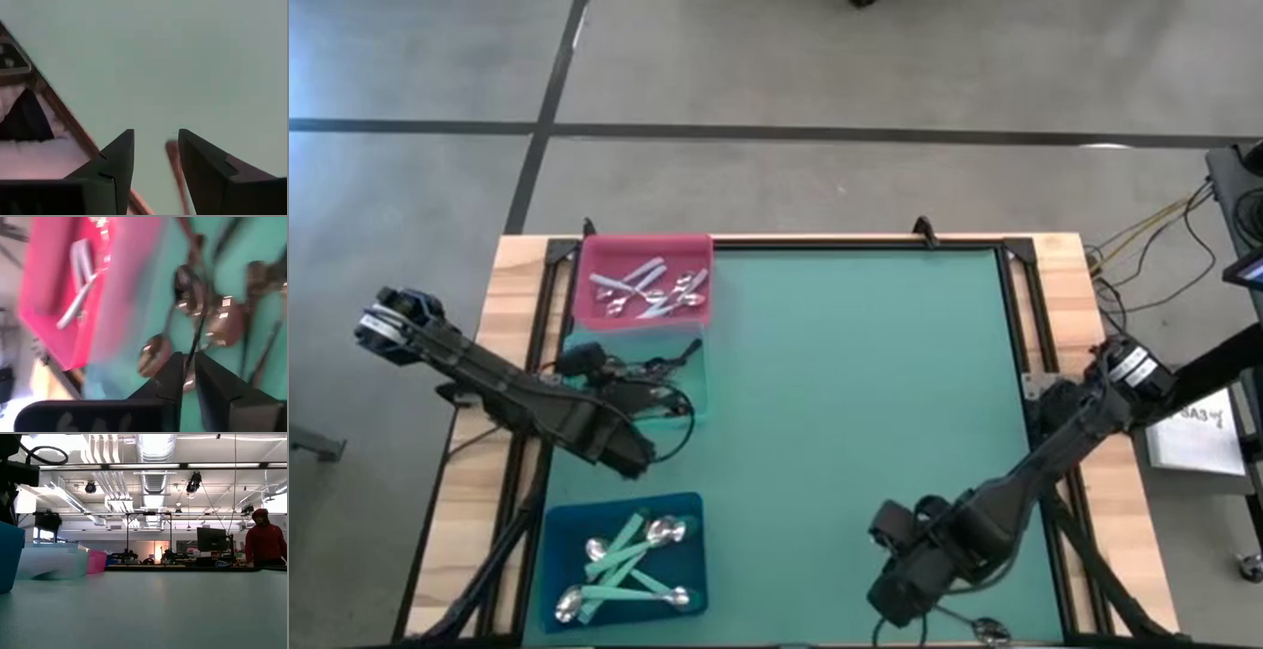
* **gripper approach distance the thin dark-handled spoon seen at (196, 336):** 10 centimetres
* **L/R of the thin dark-handled spoon seen at (196, 336) w.r.t. gripper:** right
